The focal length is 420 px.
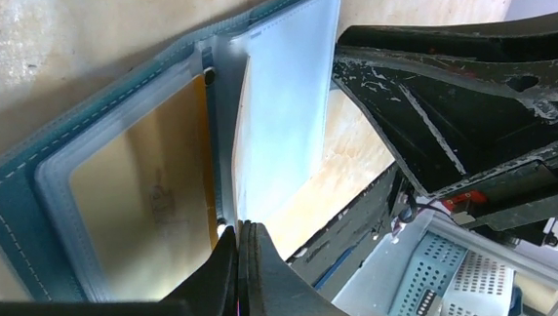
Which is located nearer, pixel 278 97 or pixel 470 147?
pixel 278 97

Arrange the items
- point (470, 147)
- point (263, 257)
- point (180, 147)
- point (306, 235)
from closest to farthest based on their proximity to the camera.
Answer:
point (263, 257) → point (180, 147) → point (470, 147) → point (306, 235)

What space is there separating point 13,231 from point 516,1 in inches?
30.22

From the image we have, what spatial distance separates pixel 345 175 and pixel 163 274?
0.616 feet

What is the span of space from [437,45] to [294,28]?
68 mm

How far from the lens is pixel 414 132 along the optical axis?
19.7 cm

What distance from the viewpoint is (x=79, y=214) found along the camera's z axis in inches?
4.21

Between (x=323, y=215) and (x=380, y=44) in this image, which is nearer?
(x=380, y=44)

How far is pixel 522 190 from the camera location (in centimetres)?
17.6

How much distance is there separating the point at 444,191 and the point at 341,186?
128 mm

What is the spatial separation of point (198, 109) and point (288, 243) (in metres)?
0.154

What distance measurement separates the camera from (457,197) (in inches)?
7.72

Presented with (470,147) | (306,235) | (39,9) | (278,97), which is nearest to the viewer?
(39,9)

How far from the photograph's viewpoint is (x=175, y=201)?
0.469 ft

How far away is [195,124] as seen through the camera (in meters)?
0.139

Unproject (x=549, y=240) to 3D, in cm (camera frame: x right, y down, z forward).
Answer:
(27.1, 8.3, 43.9)

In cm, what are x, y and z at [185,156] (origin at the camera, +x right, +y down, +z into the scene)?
(-3.2, 0.0, 14.0)

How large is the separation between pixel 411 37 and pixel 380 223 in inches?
11.54

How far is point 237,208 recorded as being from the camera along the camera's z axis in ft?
0.541

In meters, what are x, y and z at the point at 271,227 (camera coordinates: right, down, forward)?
(-0.005, 0.040, 0.238)

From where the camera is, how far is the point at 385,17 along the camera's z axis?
0.257 m

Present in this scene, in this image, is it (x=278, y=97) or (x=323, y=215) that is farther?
(x=323, y=215)

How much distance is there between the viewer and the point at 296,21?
156 mm
